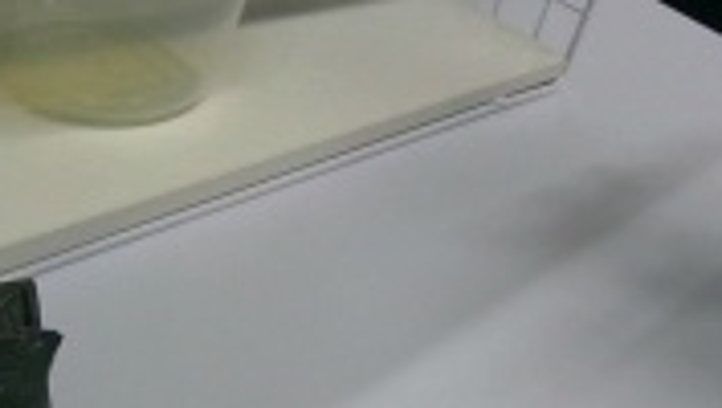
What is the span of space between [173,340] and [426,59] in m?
0.20

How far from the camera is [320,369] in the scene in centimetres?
24.3

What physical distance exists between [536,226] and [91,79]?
164 millimetres

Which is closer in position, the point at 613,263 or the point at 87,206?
the point at 87,206

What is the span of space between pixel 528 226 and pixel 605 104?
137 mm

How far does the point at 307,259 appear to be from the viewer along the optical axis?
0.28 metres

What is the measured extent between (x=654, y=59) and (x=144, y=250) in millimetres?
347

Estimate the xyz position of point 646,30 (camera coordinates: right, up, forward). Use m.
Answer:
(0.173, 0.104, 0.541)

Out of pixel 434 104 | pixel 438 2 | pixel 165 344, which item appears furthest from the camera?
pixel 438 2

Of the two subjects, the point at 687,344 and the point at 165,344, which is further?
the point at 687,344

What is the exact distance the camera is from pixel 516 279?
300 mm

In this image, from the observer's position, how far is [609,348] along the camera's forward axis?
282mm

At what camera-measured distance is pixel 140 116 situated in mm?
287

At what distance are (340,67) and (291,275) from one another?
11.8cm

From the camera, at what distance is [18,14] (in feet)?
0.85

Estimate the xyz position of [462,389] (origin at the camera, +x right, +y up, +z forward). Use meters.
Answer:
(0.030, -0.054, 0.250)

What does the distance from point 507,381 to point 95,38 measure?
155 millimetres

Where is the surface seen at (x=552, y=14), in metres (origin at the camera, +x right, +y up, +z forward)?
(0.109, 0.106, 0.506)

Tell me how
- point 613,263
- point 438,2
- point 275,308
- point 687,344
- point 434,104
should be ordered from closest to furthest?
1. point 275,308
2. point 687,344
3. point 613,263
4. point 434,104
5. point 438,2

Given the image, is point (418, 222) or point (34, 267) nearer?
point (34, 267)

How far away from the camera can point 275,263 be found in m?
0.28

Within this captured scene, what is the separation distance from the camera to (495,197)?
339 mm

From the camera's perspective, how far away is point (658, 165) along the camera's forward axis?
399 millimetres
